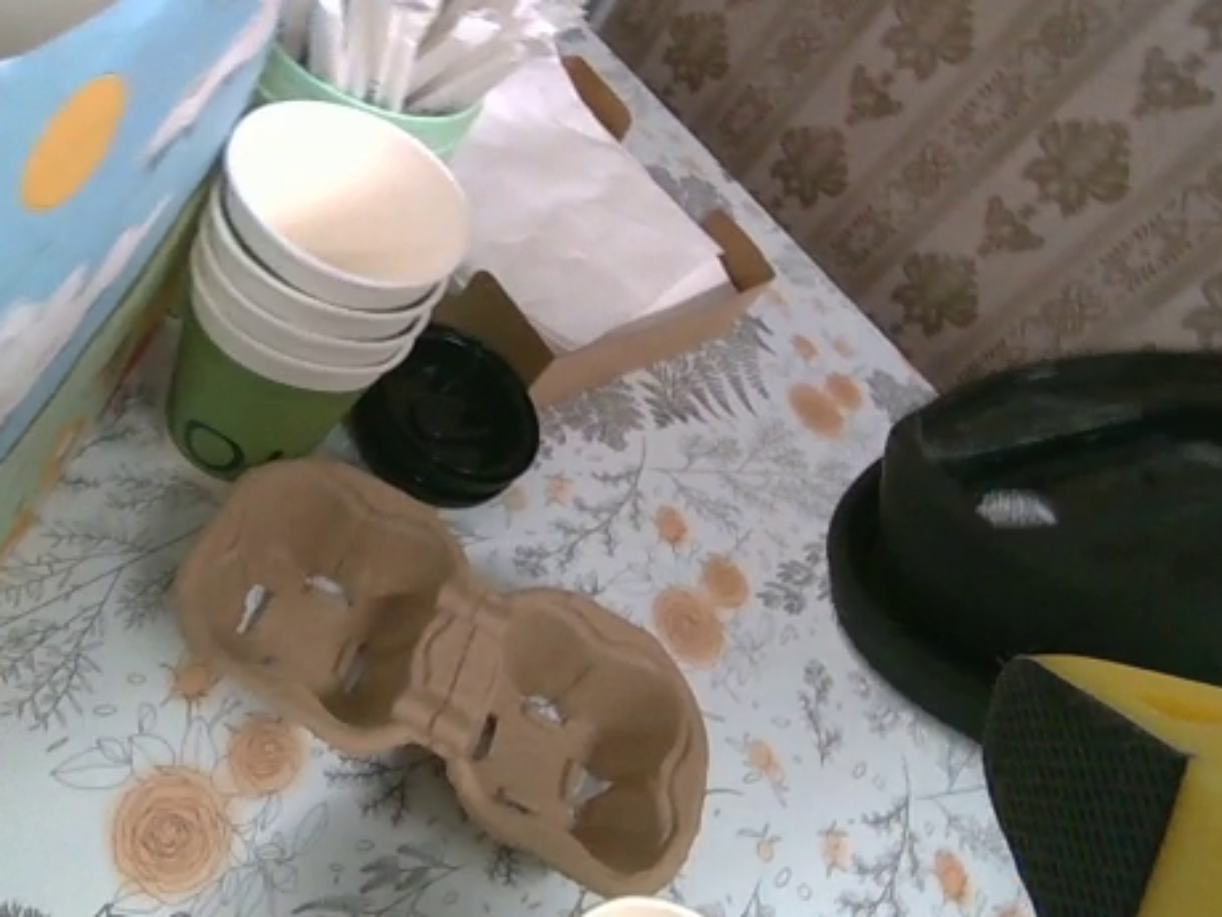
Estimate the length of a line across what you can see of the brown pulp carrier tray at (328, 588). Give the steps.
Physical span ~ 21.2 cm
Edges: (208, 530), (699, 807)
Apparent span = sqrt((699 - 208)**2 + (807 - 530)**2) = 564 px
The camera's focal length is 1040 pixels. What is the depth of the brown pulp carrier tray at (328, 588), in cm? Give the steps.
Distance = focal length * physical span / apparent span = 1040 * 21.2 / 564 = 39.1 cm
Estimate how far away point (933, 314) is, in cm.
80.0
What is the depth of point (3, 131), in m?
0.165
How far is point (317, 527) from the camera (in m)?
0.419
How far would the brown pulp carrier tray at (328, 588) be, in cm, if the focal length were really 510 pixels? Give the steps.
Distance = focal length * physical span / apparent span = 510 * 21.2 / 564 = 19.2 cm
